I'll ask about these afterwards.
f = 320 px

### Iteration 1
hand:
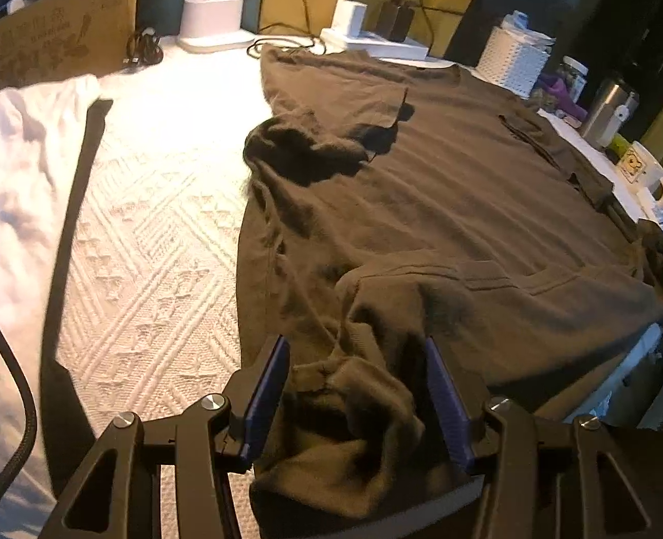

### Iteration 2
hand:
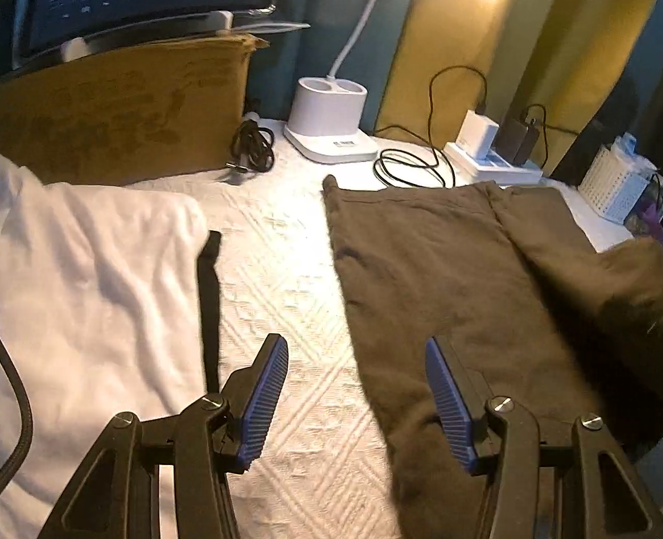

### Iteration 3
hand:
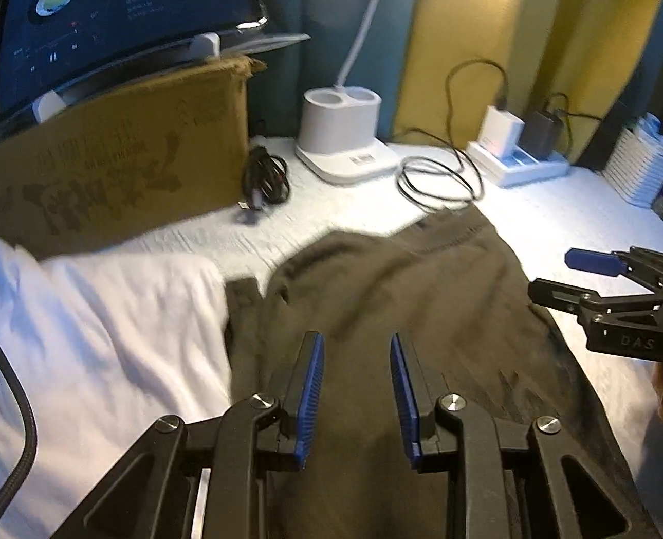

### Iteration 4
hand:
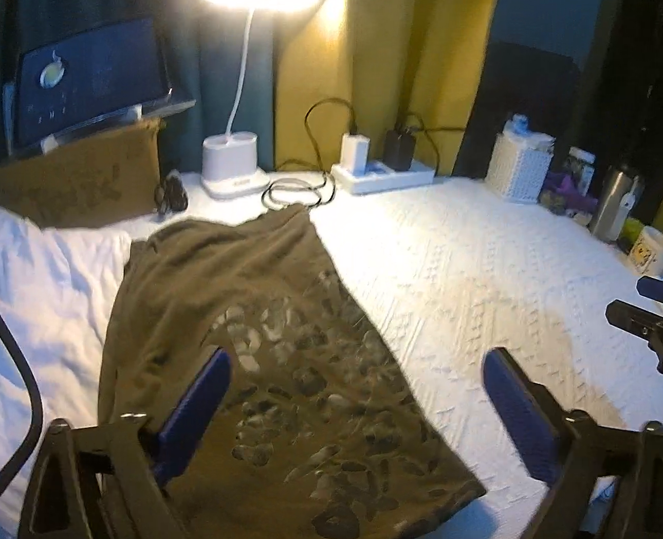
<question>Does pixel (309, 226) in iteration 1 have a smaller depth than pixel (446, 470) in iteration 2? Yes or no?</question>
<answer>no</answer>
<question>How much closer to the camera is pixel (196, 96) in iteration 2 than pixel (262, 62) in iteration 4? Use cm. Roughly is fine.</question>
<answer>17</answer>
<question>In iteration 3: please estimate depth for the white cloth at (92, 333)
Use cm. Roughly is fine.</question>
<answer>14</answer>
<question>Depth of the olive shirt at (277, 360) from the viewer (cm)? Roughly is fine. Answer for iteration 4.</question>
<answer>23</answer>
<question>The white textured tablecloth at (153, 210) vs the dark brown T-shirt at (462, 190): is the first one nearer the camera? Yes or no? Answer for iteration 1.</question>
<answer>yes</answer>
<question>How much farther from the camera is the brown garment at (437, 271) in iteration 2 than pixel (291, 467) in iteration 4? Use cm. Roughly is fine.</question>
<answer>6</answer>
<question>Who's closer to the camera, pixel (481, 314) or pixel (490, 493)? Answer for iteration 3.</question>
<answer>pixel (490, 493)</answer>
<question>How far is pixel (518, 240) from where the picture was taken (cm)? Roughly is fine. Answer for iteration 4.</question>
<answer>43</answer>
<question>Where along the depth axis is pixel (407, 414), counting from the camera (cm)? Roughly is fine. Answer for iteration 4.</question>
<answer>20</answer>
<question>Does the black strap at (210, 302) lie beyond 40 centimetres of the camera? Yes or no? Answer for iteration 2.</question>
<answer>no</answer>
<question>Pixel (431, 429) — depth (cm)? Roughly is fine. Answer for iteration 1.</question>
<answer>12</answer>
